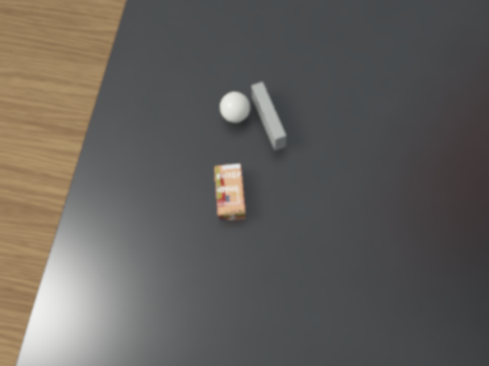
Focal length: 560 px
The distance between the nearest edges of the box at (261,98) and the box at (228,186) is 5.9 cm.
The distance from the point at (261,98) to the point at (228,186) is 14.0 cm.
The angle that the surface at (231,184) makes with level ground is 0 degrees.
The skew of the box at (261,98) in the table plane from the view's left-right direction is 70 degrees.
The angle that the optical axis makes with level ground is 67 degrees.
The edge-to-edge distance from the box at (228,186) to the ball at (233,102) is 7.1 cm.
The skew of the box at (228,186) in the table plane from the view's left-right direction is 85 degrees.
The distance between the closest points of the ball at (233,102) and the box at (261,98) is 1.2 cm.
